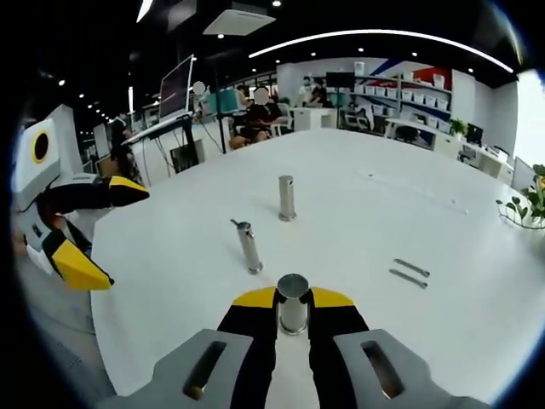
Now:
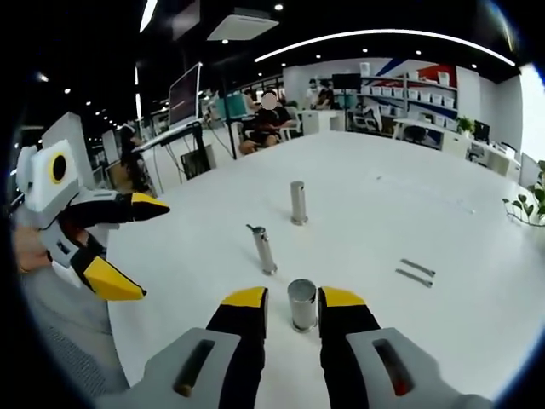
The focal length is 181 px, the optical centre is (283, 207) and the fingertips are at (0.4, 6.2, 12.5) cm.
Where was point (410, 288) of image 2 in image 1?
[404, 289]
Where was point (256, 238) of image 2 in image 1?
[241, 234]
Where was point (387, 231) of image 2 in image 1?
[379, 229]
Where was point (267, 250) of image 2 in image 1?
[253, 247]
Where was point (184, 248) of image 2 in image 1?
[167, 243]
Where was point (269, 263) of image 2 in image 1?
[254, 261]
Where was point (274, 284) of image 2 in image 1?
[260, 282]
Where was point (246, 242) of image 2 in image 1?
[230, 238]
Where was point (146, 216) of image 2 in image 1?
[125, 202]
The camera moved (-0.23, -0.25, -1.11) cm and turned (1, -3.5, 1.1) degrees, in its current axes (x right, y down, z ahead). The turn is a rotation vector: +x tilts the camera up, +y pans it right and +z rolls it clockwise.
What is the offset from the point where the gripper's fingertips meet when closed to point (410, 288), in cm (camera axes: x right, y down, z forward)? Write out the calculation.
In image 1: (404, 289)
Lens distortion: too large to triangulate
Estimated depth ≈ 15.1 cm
Right of the camera ≈ 14.3 cm
Down from the camera ≈ 9.1 cm
Offset = (right, down, depth) − fingertips = (14.3, 9.1, 15.1) − (0.4, 6.2, 12.5) = (13.9, 2.9, 2.6) cm
If I closed now, would that point be between the fingertips? no
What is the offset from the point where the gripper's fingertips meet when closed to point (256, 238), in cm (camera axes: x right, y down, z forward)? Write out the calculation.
In image 1: (241, 234)
Lens distortion: small
Corrected for the turn = (241, 234) rotated by (-1, 3.5, -1.1) degrees = (253, 238)
Parallax in x = 253 − 256 = -3 px, too small to triangulate
Estimated depth ≈ 17.2 cm
Right of the camera = (x − centre x) × depth / focal length = (256 − 283) × 17.2 / 181 = -2.6 cm
Down from the camera = (y − centre y) × depth / focal length = (238 − 207) × 17.2 / 181 = 2.9 cm
Offset = (right, down, depth) − fingertips = (-2.6, 2.9, 17.2) − (0.4, 6.2, 12.5) = (-3.0, -3.3, 4.7) cm
If I closed now, would that point be between the fingertips? no
